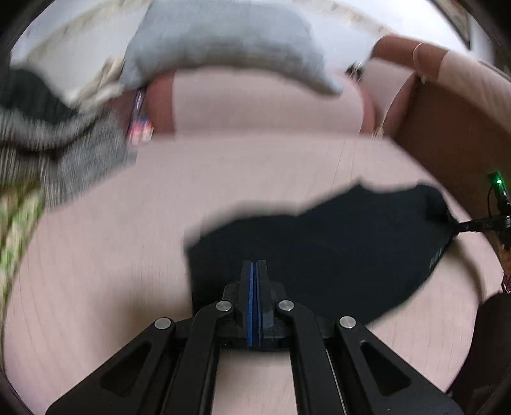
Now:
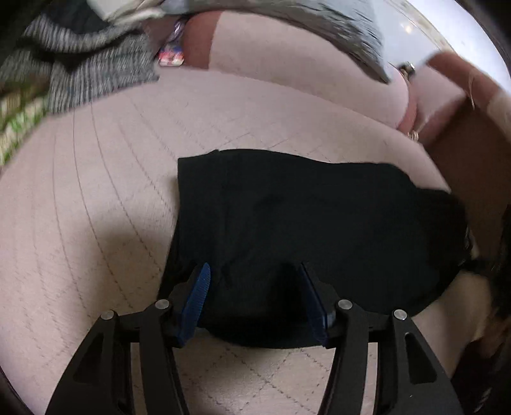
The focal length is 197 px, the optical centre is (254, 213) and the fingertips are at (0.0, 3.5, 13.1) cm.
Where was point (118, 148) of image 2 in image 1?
[125, 234]
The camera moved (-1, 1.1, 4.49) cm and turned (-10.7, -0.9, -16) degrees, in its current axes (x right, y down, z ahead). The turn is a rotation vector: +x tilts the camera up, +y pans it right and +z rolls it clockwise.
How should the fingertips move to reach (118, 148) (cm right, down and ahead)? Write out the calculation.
In image 1: (125, 234)
Lens distortion: too large to triangulate
Depth ≈ 17.2 cm
Right of the camera ≈ -15.1 cm
Down from the camera ≈ -7.3 cm
Offset = (right, down, depth) - fingertips = (-15.1, -7.3, 17.2) - (0.0, 3.5, 13.1) = (-15.1, -10.8, 4.1) cm
Is that point where the fingertips would close? no
